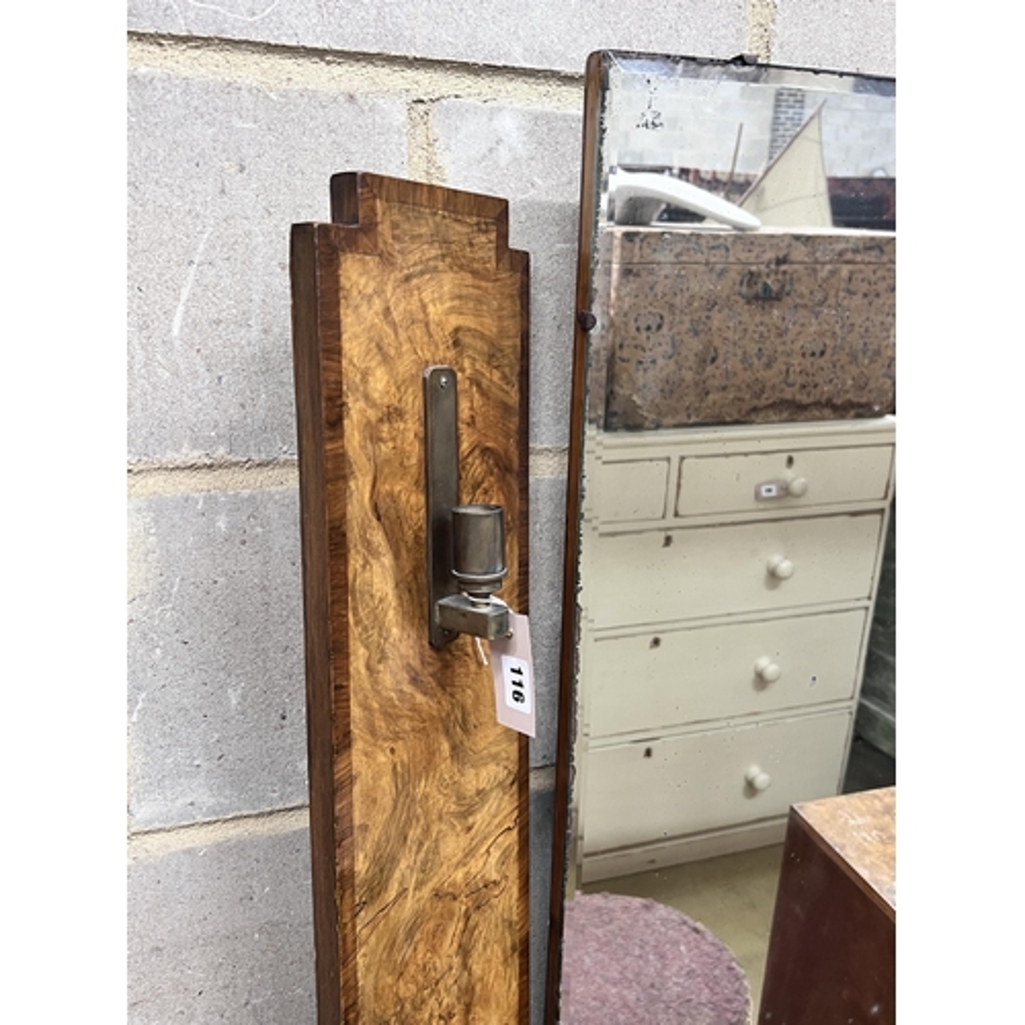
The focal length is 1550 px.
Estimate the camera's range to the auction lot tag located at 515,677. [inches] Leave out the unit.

37.3

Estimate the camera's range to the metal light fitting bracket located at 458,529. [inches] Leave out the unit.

36.1

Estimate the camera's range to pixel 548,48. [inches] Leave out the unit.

39.8

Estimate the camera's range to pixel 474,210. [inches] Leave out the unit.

37.0

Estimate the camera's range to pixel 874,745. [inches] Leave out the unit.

45.9

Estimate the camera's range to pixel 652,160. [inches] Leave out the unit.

39.7

